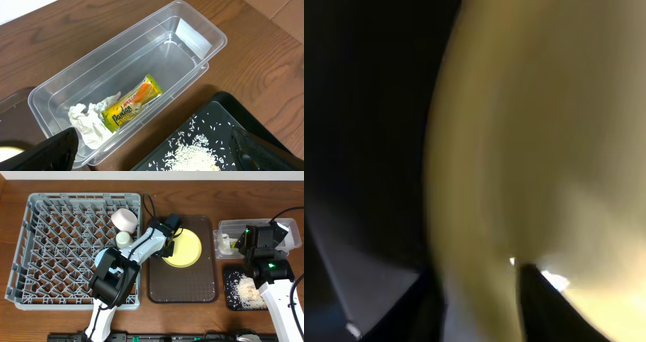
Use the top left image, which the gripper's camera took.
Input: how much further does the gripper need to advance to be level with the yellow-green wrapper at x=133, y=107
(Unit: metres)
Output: 0.189 metres
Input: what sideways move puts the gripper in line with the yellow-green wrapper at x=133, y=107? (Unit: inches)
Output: 1.4 inches left
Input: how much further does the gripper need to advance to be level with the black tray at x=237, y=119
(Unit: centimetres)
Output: 18.6 centimetres
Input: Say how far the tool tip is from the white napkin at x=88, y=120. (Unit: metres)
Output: 0.215 metres
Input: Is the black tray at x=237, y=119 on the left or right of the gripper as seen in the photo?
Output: right
